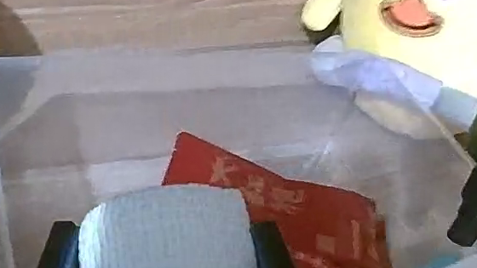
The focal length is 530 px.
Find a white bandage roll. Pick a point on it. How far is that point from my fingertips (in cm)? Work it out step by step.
Where the fingertips would meet: pixel (166, 242), depth ~ 13.1 cm
White bandage roll: pixel (165, 259), depth ~ 10.0 cm
Forward = object depth - fingertip depth = 10.0 - 13.1 = -3.1 cm
Right of the fingertips ~ 0.0 cm
Down from the fingertips ~ -0.5 cm
Distance = sqrt(forward**2 + right**2 + down**2) = sqrt((-3.1)**2 + 0.0**2 + (-0.5)**2) = 3.1 cm
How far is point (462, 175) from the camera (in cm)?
26.2
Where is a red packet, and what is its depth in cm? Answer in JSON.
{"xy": [330, 229], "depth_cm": 26.4}
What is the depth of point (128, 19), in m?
0.378
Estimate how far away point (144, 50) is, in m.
0.400
